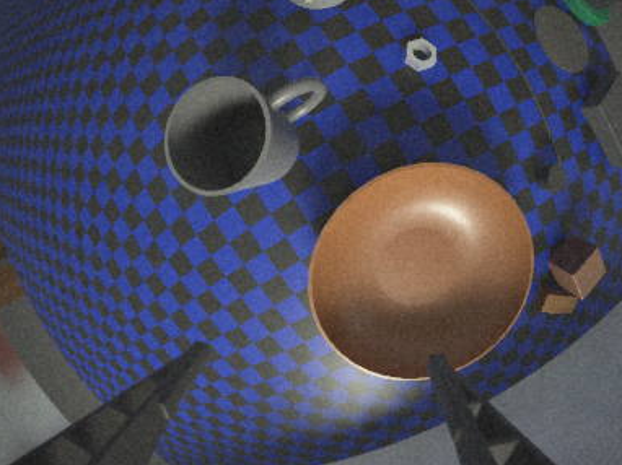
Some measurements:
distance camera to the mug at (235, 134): 9 inches.
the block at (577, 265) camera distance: 7 inches.
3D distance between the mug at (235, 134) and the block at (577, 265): 14 inches.
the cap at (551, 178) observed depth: 7 inches.
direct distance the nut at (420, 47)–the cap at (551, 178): 7 inches.
